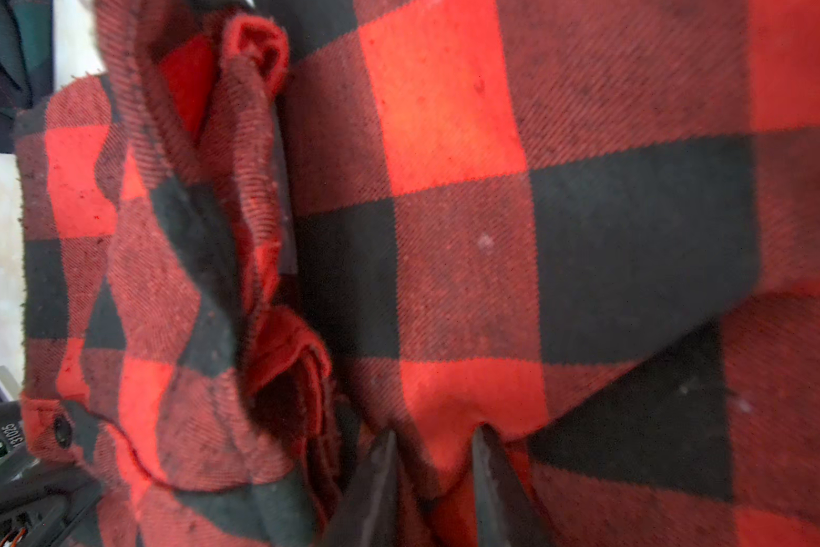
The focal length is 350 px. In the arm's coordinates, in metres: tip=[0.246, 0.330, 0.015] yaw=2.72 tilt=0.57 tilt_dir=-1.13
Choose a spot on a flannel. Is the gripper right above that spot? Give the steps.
Flannel: at (614, 135)
Spot straight below the gripper: (430, 446)
Gap right in the image ≈ 0.040 m
Gap up in the image ≈ 0.072 m
Image right, in the arm's axes = (cos(yaw), sin(yaw)) = (cos(2.72), sin(2.72)) = (-0.912, 0.409)
Image up, in the arm's axes = (-sin(yaw), cos(yaw)) = (-0.409, -0.912)
Move = gap right × image right + gap up × image up = 0.040 × (-0.912, 0.409) + 0.072 × (-0.409, -0.912) = (-0.066, -0.049) m
Target = tip + move = (0.246, 0.330) + (-0.066, -0.049) = (0.180, 0.281) m
Length of the move = √((-0.066)² + (-0.049)²) = 0.082 m
Lined up (within 0.02 m)? 0.082 ≥ 0.02, so no
